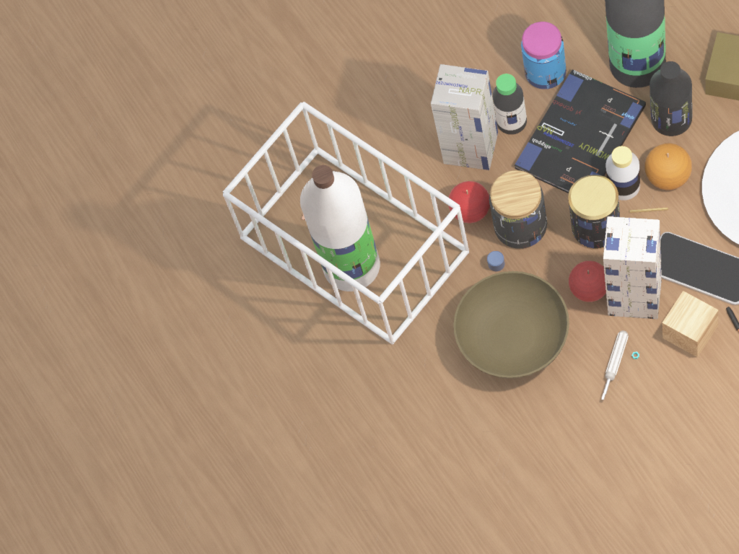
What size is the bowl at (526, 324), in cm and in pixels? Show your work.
Actual span ≈ 17.0 cm
Opposite edges: (454, 324), (569, 324)
Apparent span = 569 − 454 = 115 px
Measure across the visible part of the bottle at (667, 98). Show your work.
Actual span ≈ 6.1 cm
Opposite edges: (650, 98), (691, 98)
Apparent span = 691 − 650 = 41 px
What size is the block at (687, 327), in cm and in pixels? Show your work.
Actual span ≈ 7.7 cm
Opposite edges: (677, 346), (702, 301)
Apparent span = √((702 − 677)² + (346 − 301)²) = 51 px
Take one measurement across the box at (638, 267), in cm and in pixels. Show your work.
Actual span ≈ 8.0 cm
Opposite edges: (604, 266), (660, 269)
Apparent span = √((660 − 604)² + (269 − 266)²) = 56 px
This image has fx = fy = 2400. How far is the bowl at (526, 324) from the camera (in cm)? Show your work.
Depth = focal length × actual span / apparent span = 2400 × 17.0 / 115 = 354.8 cm
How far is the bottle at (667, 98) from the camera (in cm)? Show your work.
Depth = focal length × actual span / apparent span = 2400 × 6.1 / 41 = 357.1 cm
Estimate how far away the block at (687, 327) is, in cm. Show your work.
Depth = focal length × actual span / apparent span = 2400 × 7.7 / 51 = 362.4 cm
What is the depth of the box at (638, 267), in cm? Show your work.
Depth = focal length × actual span / apparent span = 2400 × 8.0 / 56 = 342.9 cm
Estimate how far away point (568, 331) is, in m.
3.531
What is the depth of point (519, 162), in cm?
369.5
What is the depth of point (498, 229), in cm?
361.1
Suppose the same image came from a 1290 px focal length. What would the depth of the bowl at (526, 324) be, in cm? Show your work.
Depth = focal length × actual span / apparent span = 1290 × 17.0 / 115 = 190.7 cm
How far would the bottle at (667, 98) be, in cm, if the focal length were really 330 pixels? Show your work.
Depth = focal length × actual span / apparent span = 330 × 6.1 / 41 = 49.1 cm
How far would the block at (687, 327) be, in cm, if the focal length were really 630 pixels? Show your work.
Depth = focal length × actual span / apparent span = 630 × 7.7 / 51 = 95.1 cm
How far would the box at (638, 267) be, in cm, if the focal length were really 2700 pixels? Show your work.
Depth = focal length × actual span / apparent span = 2700 × 8.0 / 56 = 385.7 cm
